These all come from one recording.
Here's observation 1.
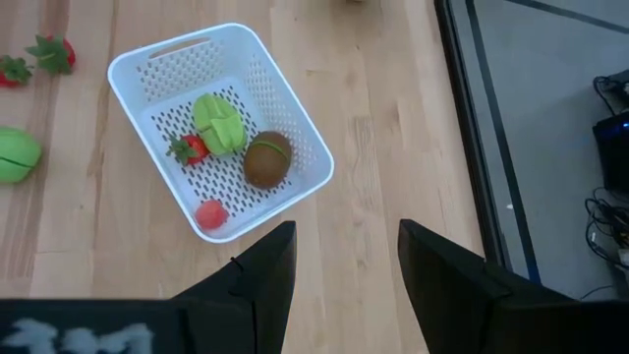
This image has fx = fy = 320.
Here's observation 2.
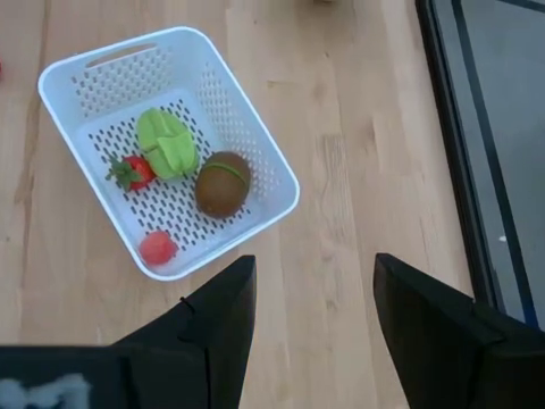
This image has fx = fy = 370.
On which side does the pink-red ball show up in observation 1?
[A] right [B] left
[B] left
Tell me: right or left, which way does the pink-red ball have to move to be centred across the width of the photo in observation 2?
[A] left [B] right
[B] right
